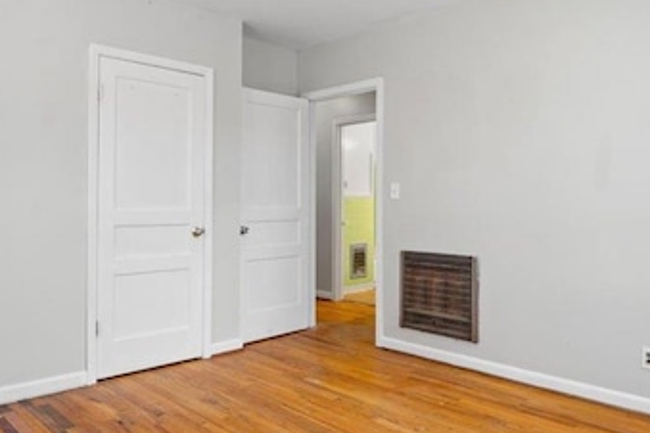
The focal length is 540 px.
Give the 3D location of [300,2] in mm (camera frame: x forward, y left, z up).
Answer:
(3734, 183, 1452)

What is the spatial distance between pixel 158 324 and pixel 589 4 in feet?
10.6

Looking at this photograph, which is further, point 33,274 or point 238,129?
point 238,129

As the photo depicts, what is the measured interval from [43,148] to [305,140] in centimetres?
224

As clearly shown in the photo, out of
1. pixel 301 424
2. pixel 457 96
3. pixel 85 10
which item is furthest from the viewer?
pixel 457 96

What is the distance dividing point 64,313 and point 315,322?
2.41 m

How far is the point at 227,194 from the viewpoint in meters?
3.96

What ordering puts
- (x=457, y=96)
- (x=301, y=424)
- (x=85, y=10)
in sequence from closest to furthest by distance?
(x=301, y=424) < (x=85, y=10) < (x=457, y=96)

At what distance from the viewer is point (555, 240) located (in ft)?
10.9

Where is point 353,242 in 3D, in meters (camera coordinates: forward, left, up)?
(6.80, -0.33, -0.33)

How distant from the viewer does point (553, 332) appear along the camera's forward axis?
130 inches

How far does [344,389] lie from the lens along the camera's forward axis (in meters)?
3.22

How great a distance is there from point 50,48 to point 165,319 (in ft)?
5.93

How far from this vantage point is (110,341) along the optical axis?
10.8ft

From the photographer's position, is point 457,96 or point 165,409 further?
point 457,96

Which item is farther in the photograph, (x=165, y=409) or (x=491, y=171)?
(x=491, y=171)

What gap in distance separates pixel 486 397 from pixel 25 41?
129 inches

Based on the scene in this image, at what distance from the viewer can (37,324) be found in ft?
9.71

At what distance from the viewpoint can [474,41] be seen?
3.68 metres

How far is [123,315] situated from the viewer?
11.1ft

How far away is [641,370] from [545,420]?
2.01 ft

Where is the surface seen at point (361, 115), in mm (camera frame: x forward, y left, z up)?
(5956, -373, 1086)

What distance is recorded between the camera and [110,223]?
3282 millimetres
